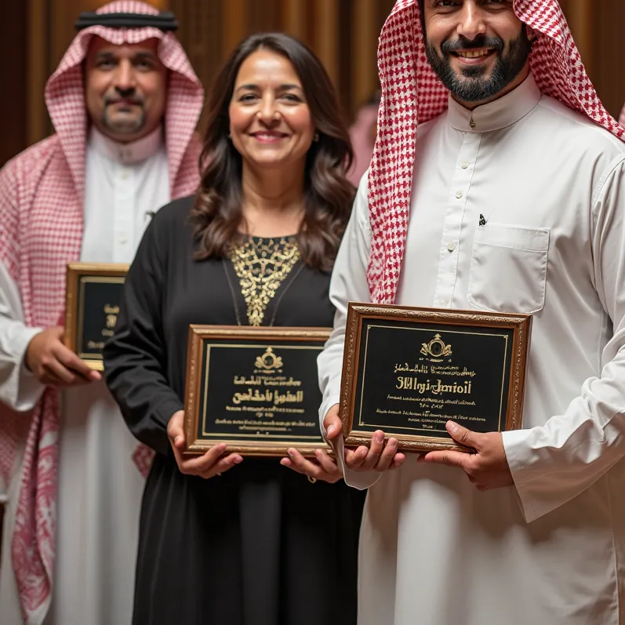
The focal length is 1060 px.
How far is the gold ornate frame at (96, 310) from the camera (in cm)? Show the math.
Edges: (97, 263), (93, 370)
True span ≈ 28.1 cm
Span in pixels = √((97 − 93)² + (370 − 263)²) = 107 px
Distance = focal length × true span ÷ span in pixels = 1060 × 28.1 ÷ 107 = 278.4 cm
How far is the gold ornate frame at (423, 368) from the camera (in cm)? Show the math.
Edges: (341, 377), (526, 377)
True span ≈ 33.7 cm
Span in pixels = 526 − 341 = 185 px
Distance = focal length × true span ÷ span in pixels = 1060 × 33.7 ÷ 185 = 193.1 cm
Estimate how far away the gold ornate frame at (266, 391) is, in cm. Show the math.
Edges: (185, 394), (320, 394)
True span ≈ 30.2 cm
Span in pixels = 320 − 185 = 135 px
Distance = focal length × true span ÷ span in pixels = 1060 × 30.2 ÷ 135 = 237.1 cm
